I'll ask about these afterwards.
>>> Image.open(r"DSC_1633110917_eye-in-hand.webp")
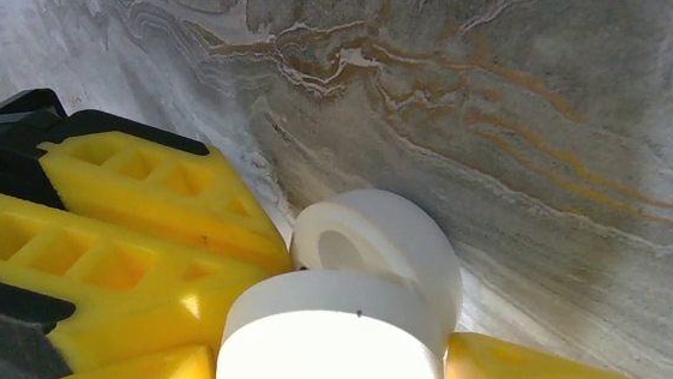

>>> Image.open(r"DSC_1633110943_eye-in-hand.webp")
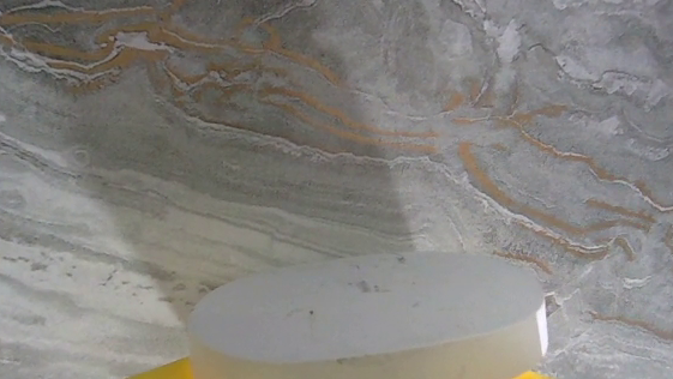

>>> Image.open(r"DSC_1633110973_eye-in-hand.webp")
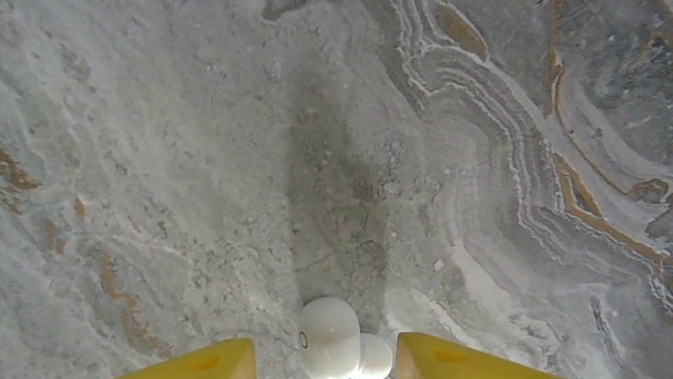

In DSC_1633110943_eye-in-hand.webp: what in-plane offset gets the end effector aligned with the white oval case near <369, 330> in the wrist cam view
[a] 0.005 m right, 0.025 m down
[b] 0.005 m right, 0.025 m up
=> b
